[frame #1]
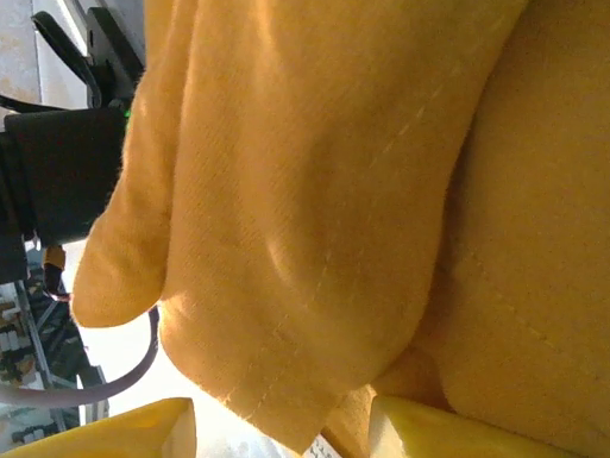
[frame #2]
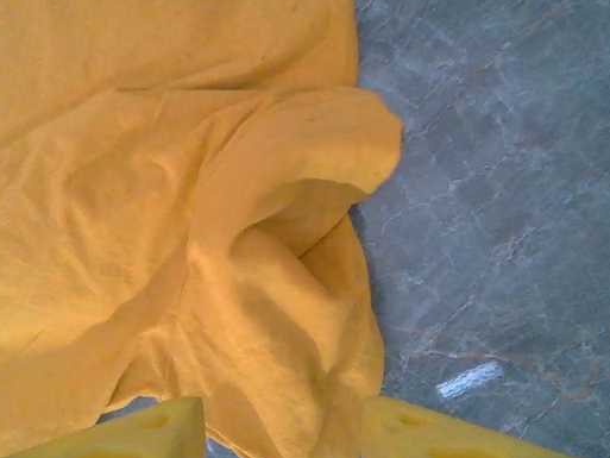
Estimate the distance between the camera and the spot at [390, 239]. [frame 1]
Approx. 7.6 cm
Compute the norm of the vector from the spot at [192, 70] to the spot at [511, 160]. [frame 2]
Approx. 16.7 cm
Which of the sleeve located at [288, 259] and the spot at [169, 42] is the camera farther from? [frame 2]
The spot at [169, 42]
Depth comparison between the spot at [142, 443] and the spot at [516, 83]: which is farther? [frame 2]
The spot at [516, 83]
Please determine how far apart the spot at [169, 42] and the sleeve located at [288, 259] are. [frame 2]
Approx. 13.3 cm
